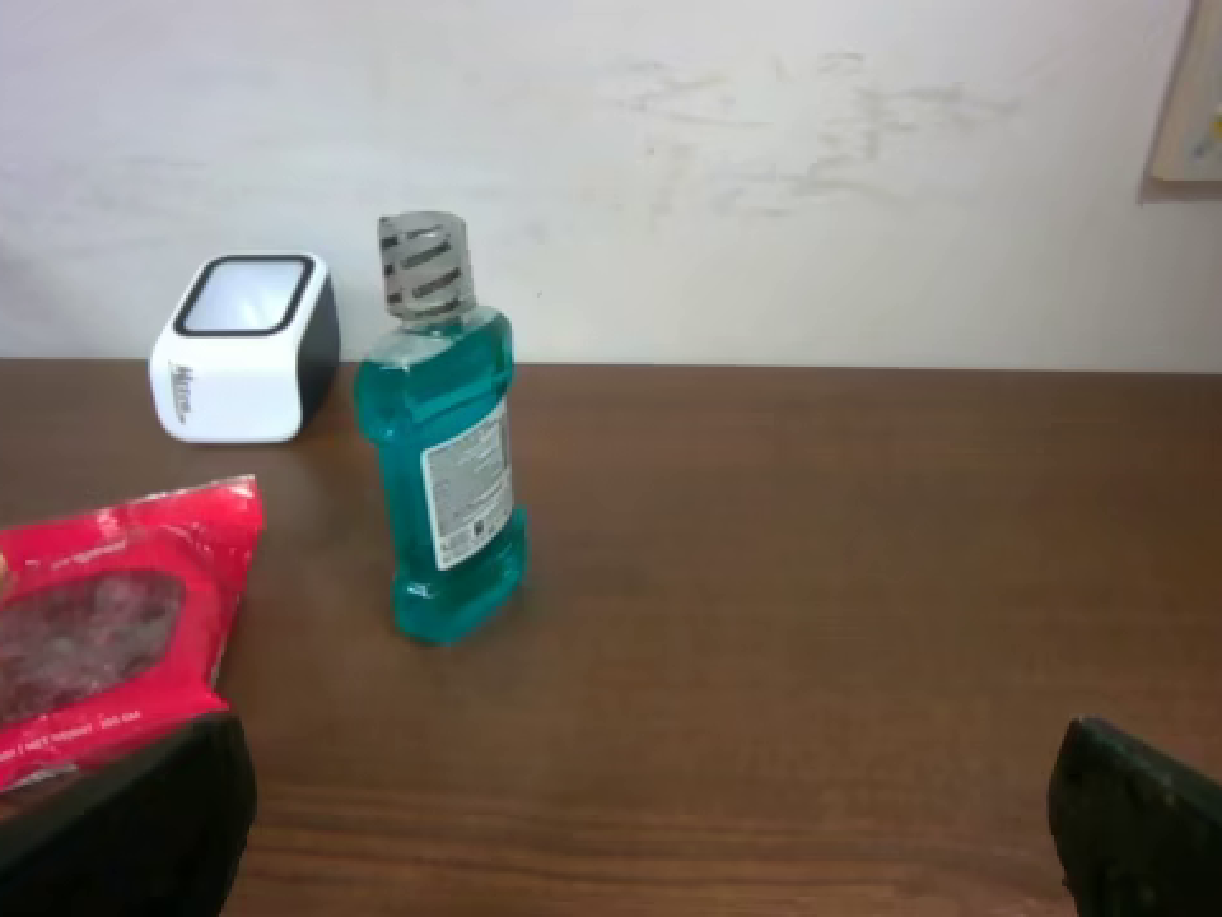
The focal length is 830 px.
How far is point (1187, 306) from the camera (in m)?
0.599
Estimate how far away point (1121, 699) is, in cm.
33.2
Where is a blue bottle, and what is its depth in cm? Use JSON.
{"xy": [436, 370], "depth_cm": 30.1}
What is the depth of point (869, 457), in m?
0.508
